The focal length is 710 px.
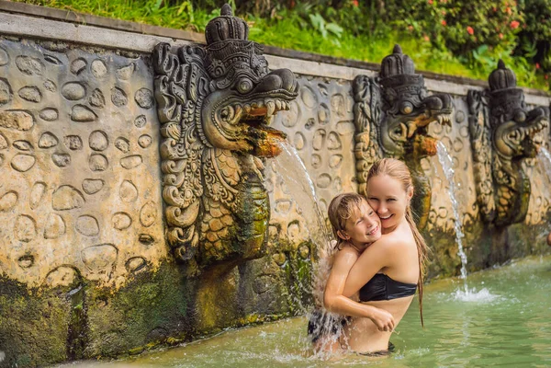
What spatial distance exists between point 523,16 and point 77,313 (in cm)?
848

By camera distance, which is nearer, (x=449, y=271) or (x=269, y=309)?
(x=269, y=309)

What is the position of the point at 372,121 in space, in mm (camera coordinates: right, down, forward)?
(919, -588, 6746)

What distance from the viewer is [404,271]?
4180 millimetres

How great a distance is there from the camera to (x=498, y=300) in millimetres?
6297

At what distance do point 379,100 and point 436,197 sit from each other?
136 cm

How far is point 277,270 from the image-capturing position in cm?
574

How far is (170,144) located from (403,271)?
1.81 metres

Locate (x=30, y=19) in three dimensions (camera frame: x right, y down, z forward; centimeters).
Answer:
(-148, -99, 431)

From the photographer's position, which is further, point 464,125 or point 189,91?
point 464,125

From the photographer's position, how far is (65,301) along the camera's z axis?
439cm

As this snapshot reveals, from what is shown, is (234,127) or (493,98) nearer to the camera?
(234,127)

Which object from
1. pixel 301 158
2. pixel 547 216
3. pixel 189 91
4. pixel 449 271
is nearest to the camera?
pixel 189 91

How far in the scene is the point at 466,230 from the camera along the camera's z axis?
26.2ft

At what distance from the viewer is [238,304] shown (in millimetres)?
5340

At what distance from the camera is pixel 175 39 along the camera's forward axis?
5.19 metres

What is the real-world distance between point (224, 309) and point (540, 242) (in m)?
5.59

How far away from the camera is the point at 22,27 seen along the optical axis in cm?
426

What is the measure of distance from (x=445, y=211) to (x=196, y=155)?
141 inches

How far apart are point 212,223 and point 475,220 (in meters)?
4.12

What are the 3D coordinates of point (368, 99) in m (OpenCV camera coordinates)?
(0.88, -0.79, 6.72)

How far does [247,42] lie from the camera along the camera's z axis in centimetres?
506

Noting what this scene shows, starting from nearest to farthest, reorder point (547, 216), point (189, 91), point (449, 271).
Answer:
point (189, 91)
point (449, 271)
point (547, 216)
